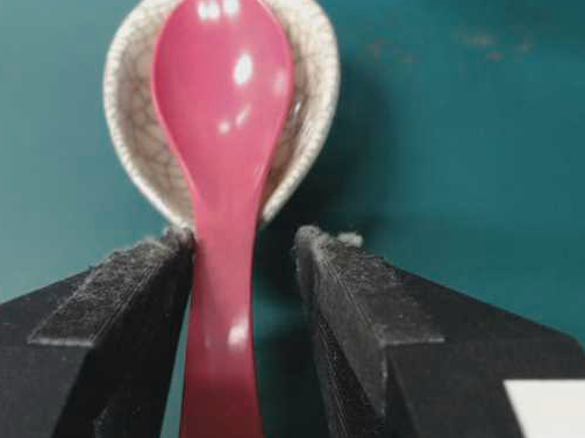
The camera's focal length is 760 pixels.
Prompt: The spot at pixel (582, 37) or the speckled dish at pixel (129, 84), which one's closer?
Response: From the camera's viewpoint, the closer of the speckled dish at pixel (129, 84) and the spot at pixel (582, 37) is the speckled dish at pixel (129, 84).

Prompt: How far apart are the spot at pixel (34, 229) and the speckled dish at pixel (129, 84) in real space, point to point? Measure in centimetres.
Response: A string stretched from the spot at pixel (34, 229) to the speckled dish at pixel (129, 84) would measure 4.8 centimeters.

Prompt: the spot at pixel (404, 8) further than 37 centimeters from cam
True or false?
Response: false

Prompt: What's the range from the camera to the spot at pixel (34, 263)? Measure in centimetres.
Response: The scene depth at the spot at pixel (34, 263) is 20.1 centimeters.

